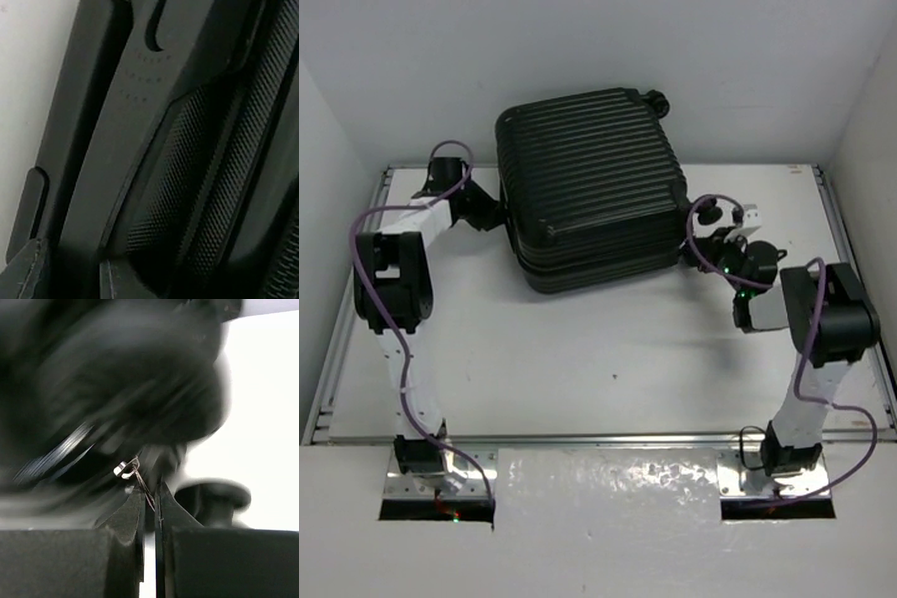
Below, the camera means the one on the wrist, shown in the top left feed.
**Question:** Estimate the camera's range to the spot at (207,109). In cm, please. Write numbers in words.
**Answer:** twelve centimetres

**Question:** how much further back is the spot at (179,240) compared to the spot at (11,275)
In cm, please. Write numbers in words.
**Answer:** two centimetres

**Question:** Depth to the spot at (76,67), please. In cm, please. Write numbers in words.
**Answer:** fifteen centimetres

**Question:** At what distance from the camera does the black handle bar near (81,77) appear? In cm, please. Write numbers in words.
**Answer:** fifteen centimetres

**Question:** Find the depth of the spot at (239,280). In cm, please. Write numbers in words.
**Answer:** twelve centimetres

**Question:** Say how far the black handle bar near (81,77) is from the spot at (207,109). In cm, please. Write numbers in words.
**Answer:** four centimetres

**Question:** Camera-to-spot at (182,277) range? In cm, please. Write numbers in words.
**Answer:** thirteen centimetres

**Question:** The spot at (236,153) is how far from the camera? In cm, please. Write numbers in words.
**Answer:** twelve centimetres

